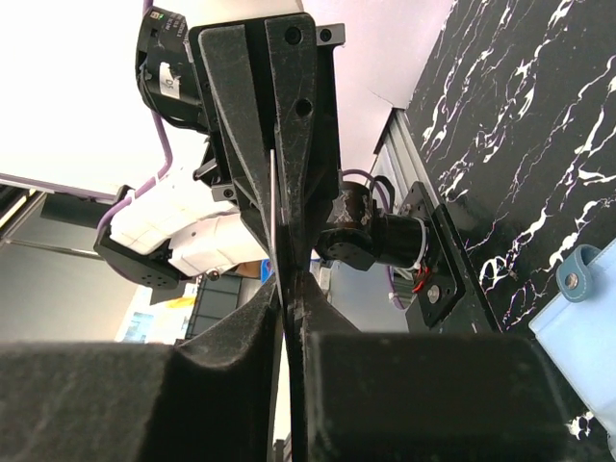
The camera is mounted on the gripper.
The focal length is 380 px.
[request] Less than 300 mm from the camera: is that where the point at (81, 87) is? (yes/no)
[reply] No
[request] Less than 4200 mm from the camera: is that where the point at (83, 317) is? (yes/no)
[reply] Yes
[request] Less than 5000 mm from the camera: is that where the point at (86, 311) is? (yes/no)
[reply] Yes
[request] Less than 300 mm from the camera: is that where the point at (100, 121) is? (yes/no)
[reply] No
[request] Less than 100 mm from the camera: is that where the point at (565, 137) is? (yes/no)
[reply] No
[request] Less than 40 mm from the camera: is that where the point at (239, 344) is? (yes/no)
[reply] No
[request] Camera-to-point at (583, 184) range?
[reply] ~255 mm
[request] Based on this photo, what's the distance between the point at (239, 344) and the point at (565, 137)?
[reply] ~304 mm
